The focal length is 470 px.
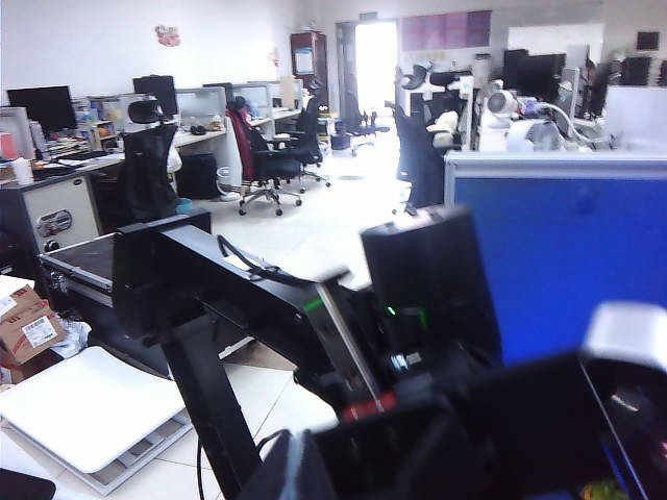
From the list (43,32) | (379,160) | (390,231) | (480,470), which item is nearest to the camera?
(480,470)

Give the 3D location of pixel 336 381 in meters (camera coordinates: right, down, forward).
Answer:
(-0.001, 0.048, 0.172)

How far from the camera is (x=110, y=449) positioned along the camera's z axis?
1.529 metres

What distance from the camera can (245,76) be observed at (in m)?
5.512

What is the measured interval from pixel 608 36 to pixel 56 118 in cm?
551.3

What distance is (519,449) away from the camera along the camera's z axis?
166 mm

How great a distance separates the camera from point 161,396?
1.770m

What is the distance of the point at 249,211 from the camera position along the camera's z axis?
4.314m

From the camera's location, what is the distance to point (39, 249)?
101.94 inches

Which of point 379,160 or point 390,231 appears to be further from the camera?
point 379,160

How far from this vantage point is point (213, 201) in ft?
15.127

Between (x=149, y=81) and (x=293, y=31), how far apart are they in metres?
2.679

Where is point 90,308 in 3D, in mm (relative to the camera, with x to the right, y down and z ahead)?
(-1123, 272, 2145)

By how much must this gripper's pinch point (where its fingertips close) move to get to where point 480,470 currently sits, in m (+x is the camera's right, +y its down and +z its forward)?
(0.055, 0.035, 0.060)

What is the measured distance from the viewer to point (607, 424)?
142 mm

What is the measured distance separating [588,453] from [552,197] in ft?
1.215

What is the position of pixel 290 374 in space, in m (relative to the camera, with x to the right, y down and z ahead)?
(-0.212, 0.540, 2.031)

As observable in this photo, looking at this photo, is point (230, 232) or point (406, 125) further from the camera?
point (230, 232)

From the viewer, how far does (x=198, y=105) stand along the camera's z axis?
4490 mm

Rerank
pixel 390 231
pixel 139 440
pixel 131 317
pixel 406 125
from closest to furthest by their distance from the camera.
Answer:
1. pixel 390 231
2. pixel 131 317
3. pixel 139 440
4. pixel 406 125

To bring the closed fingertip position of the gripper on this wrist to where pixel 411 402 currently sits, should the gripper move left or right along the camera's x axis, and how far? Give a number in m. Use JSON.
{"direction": "right", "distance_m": 0.032}

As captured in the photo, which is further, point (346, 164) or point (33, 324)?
point (346, 164)

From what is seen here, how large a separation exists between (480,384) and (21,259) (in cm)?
303.7

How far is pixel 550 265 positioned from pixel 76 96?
13.505 ft

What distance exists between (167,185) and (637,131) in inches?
108.84

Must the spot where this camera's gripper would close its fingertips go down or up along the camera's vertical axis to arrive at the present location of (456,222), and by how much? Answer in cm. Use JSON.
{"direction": "up", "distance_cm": 5.1}

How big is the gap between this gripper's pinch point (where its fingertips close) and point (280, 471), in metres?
0.015
